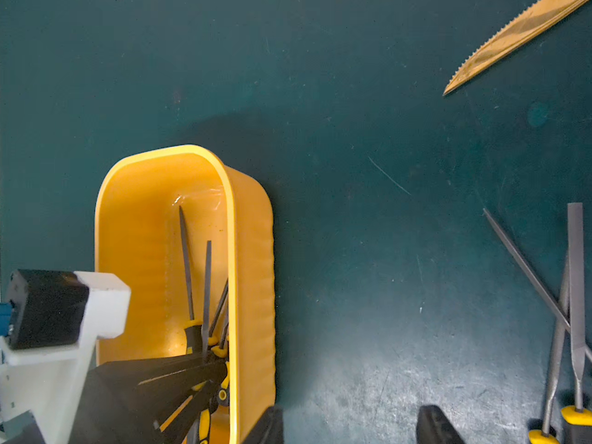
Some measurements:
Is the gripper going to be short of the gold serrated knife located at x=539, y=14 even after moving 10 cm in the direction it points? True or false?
true
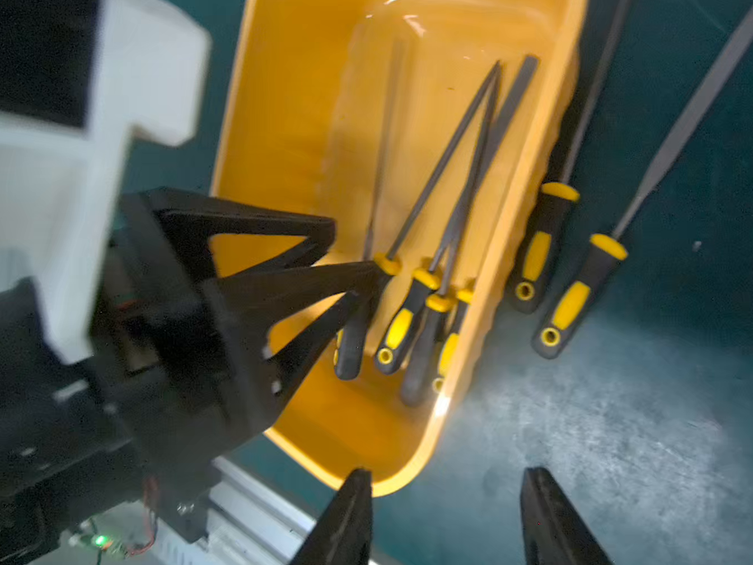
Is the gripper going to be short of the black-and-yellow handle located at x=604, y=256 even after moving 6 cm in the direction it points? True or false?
true
